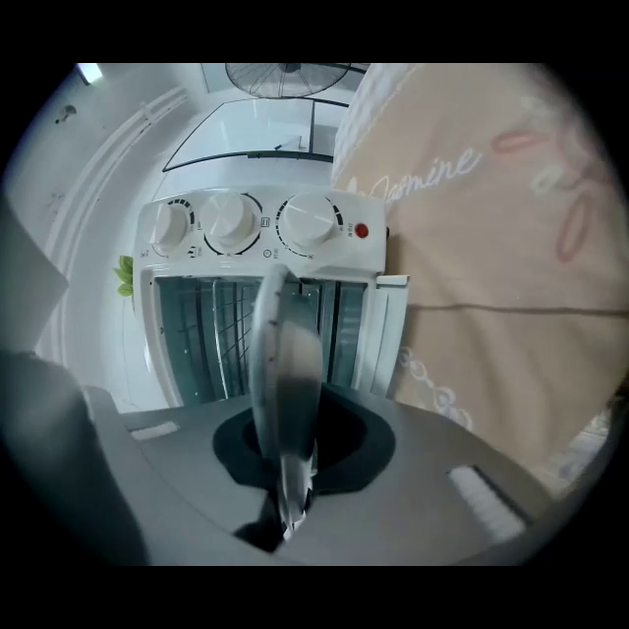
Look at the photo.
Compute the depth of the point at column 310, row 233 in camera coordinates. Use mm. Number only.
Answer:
94
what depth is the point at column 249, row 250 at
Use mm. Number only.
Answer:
104
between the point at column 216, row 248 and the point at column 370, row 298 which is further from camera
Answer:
point at column 370, row 298
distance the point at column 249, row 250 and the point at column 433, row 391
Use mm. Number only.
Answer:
171
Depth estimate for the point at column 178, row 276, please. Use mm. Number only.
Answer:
104
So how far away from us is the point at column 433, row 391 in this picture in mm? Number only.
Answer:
81
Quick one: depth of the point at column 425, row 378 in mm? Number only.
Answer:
90
